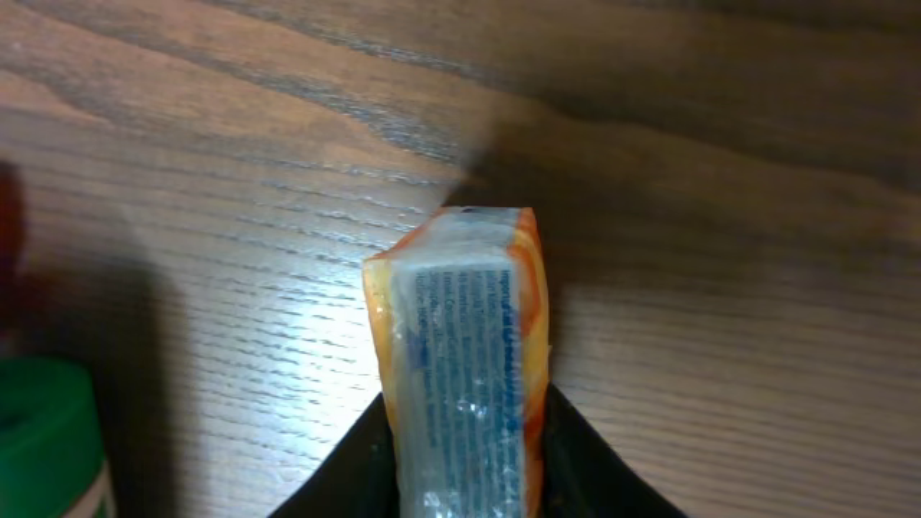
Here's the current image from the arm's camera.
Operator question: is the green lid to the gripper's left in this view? Yes
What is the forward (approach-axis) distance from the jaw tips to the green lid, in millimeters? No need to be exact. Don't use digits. Twelve millimetres
